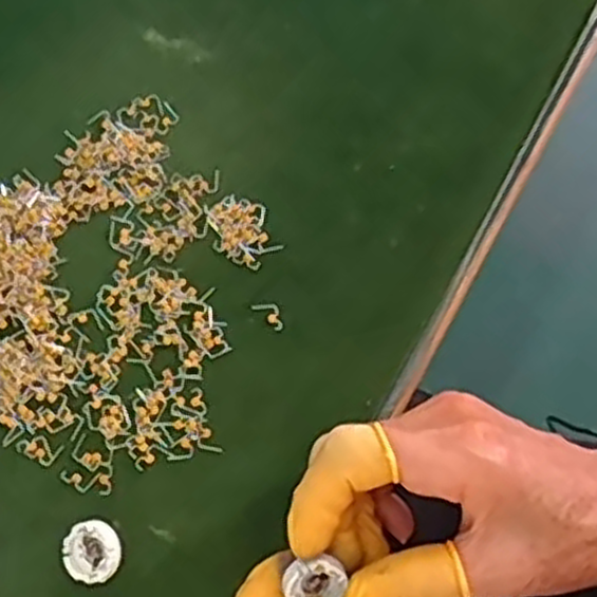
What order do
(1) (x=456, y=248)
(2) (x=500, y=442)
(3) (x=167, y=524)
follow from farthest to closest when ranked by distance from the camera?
(1) (x=456, y=248), (3) (x=167, y=524), (2) (x=500, y=442)

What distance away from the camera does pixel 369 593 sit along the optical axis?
0.946ft

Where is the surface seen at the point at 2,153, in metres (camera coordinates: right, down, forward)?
(-0.131, -0.064, 0.370)

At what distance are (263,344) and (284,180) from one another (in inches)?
2.96

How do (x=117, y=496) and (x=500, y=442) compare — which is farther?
(x=117, y=496)

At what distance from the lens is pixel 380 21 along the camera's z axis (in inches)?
15.86

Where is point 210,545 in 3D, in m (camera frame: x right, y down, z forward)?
(-0.035, 0.098, 0.331)

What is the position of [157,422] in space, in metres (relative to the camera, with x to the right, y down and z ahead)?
(-0.058, 0.051, 0.341)

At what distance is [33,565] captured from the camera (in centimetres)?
32.2

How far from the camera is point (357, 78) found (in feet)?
1.286

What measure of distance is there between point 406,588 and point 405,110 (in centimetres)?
21.1

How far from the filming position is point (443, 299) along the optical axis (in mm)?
366

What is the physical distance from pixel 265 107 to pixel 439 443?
0.595 ft

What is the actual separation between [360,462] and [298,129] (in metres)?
0.168

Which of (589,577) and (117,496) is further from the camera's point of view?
(117,496)

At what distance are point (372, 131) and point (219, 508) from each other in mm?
179

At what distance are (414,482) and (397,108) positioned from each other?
0.185m

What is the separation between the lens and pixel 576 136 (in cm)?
121.5

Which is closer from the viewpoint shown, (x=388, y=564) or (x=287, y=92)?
(x=388, y=564)

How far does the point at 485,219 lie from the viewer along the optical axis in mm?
378

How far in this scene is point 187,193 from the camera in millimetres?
371

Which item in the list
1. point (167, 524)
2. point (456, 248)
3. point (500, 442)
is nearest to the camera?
point (500, 442)

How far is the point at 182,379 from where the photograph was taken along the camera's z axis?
0.347 meters
